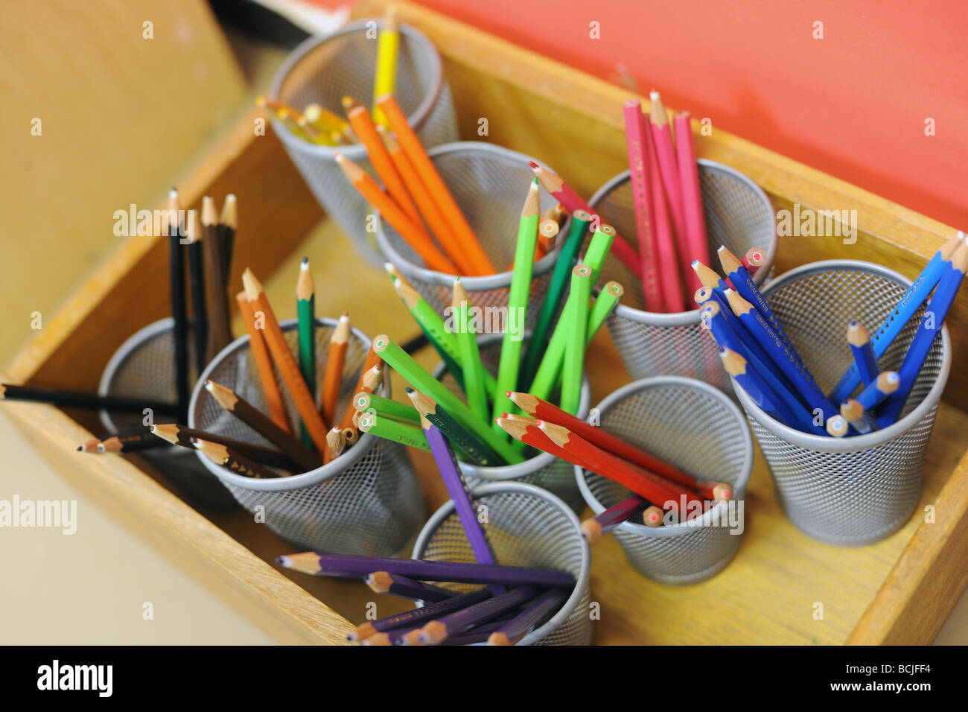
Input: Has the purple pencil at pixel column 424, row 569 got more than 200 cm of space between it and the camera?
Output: no
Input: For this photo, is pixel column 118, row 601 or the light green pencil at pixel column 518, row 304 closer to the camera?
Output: the light green pencil at pixel column 518, row 304
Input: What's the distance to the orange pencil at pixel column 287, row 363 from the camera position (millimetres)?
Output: 829 mm
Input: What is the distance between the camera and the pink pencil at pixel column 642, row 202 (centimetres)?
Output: 82.3 cm
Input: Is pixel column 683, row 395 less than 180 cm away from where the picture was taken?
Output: yes
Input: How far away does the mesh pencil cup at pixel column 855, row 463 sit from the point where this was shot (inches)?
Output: 29.2 in
